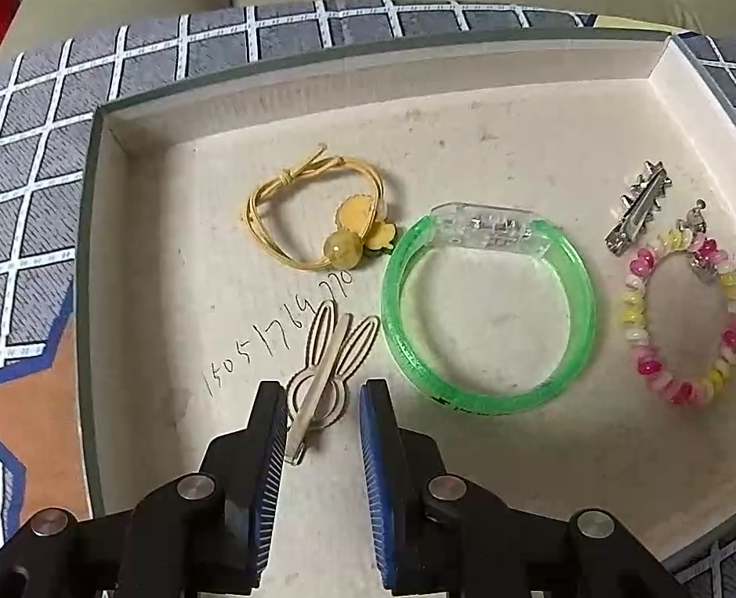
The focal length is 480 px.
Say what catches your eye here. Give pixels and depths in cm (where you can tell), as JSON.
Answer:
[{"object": "green bangle", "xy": [487, 314]}, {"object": "rabbit-ear hair clip", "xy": [326, 371], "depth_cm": 15.6}, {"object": "yellow hair tie", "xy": [314, 219]}]

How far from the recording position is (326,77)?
0.602 feet

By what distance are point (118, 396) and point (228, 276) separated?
0.06 m

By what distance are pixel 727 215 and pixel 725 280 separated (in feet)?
0.17

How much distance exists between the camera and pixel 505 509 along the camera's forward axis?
2.86 inches

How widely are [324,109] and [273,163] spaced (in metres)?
0.04

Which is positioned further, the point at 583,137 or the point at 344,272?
the point at 583,137

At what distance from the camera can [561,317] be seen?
0.548ft

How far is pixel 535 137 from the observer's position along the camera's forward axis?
0.20 m

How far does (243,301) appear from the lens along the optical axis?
6.54 inches

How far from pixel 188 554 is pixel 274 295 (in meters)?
0.11

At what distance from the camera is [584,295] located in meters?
0.16

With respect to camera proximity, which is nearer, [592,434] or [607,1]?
[592,434]

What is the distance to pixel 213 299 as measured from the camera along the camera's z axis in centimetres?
16.6

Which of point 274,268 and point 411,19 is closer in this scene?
point 274,268

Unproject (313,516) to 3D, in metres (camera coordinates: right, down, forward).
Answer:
(-0.016, 0.069, 0.140)

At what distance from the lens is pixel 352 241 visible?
0.16m

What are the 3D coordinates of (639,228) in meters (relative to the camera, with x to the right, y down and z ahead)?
(0.114, -0.028, 0.179)
